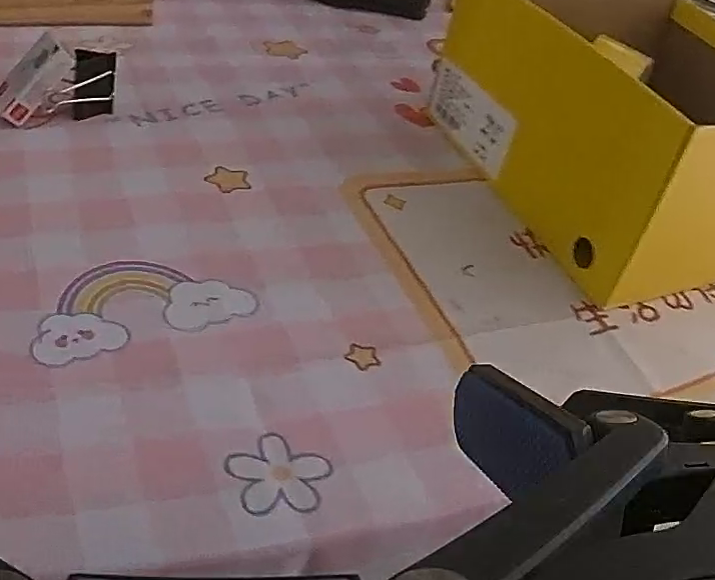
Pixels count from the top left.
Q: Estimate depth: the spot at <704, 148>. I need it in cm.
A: Approximately 34.5 cm
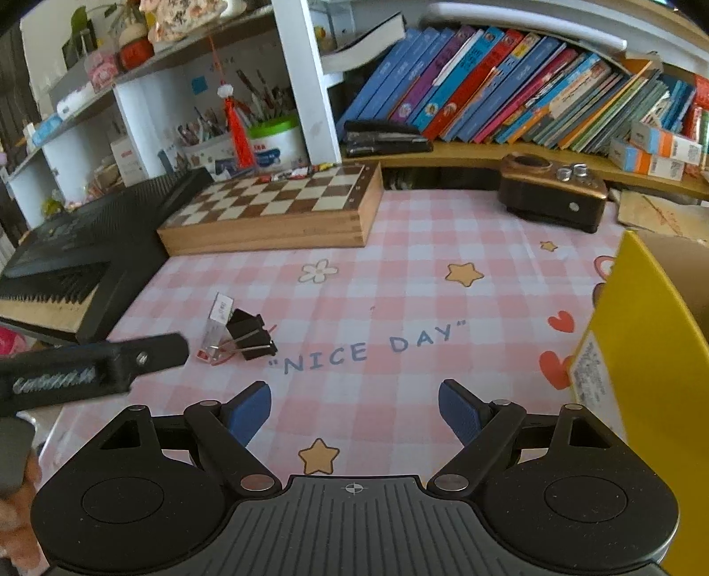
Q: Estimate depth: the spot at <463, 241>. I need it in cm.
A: Approximately 33.2 cm
